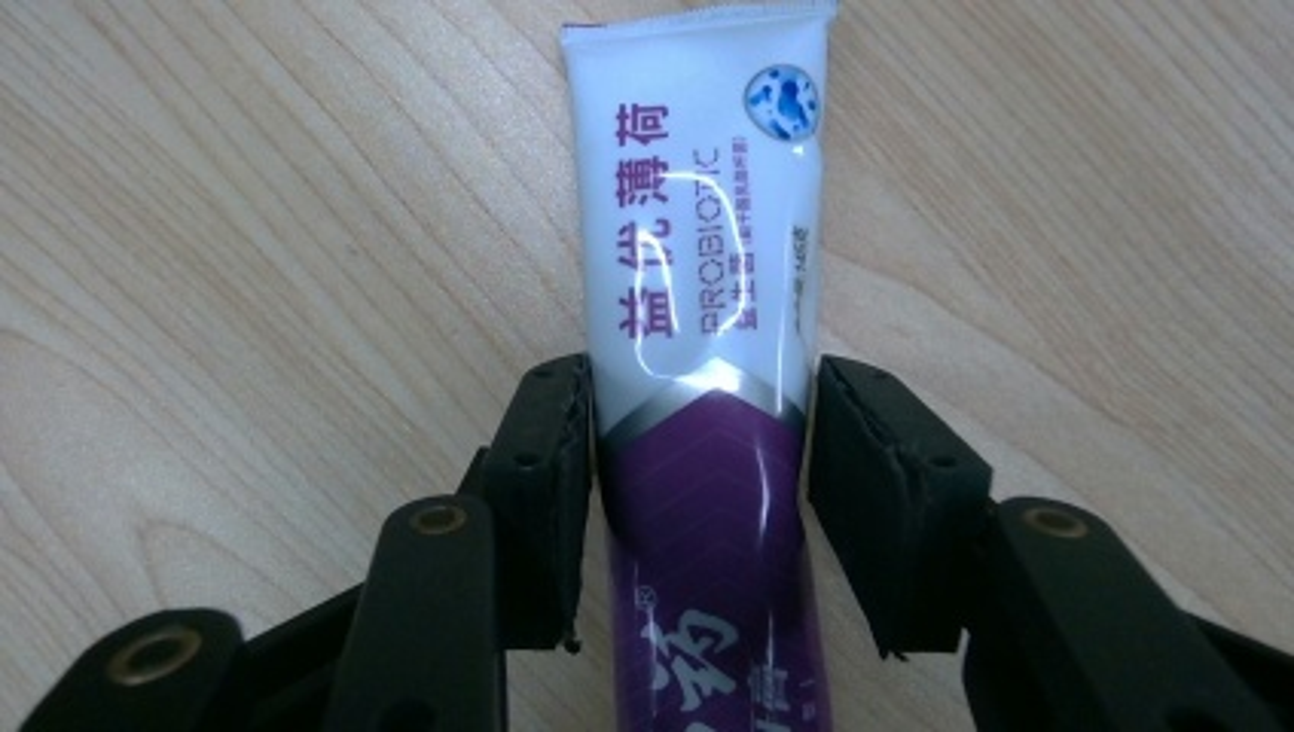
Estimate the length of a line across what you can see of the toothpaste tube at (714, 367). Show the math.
Real size ≈ 2.9 cm
Edges: (593, 367), (810, 367)
Apparent size = 810 - 593 = 217 px
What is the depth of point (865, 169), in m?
0.115
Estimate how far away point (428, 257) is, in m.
0.116
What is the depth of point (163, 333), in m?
0.117
